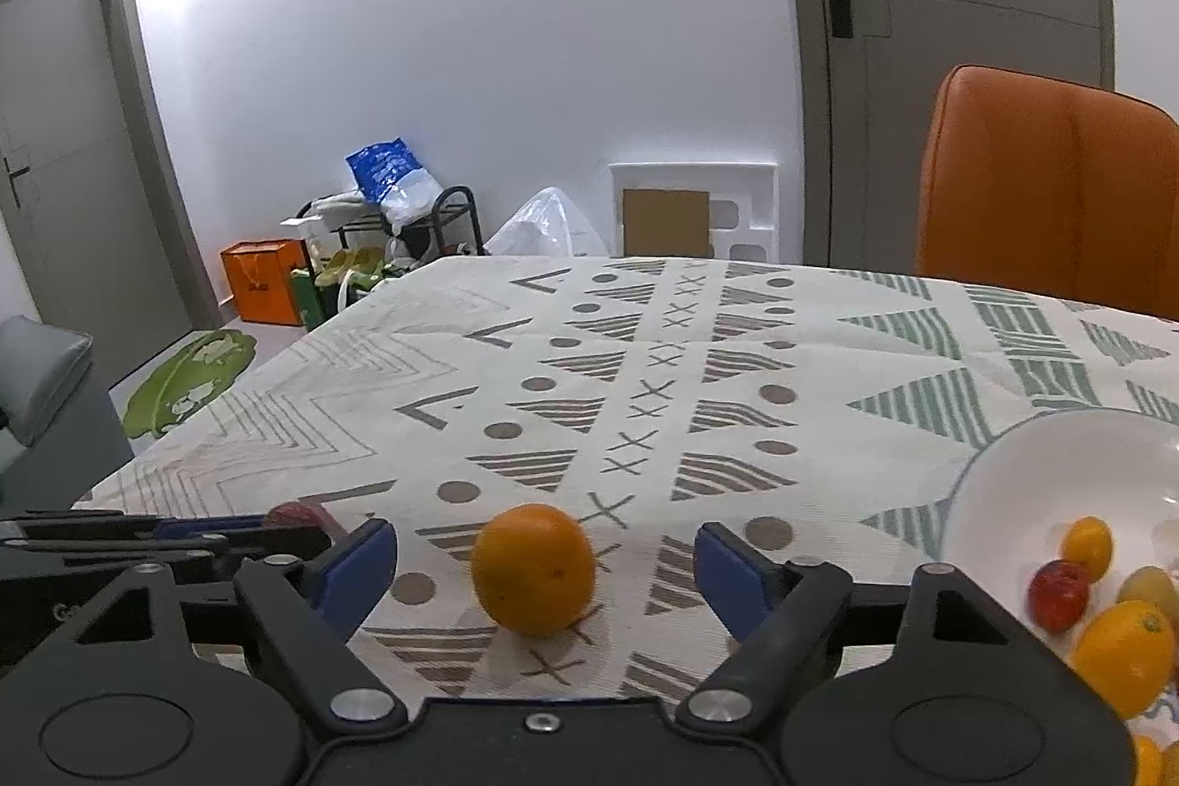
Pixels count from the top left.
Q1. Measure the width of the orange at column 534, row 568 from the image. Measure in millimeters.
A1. I'd say 41 mm.

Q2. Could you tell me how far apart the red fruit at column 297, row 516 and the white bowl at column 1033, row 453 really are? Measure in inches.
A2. The distance is about 10.8 in.

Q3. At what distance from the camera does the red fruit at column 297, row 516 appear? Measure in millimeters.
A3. The red fruit at column 297, row 516 sits about 204 mm away.

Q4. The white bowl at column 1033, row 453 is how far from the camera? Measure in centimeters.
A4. Roughly 17.1 cm from the viewpoint.

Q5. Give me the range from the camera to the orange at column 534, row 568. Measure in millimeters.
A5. It's 180 mm away.

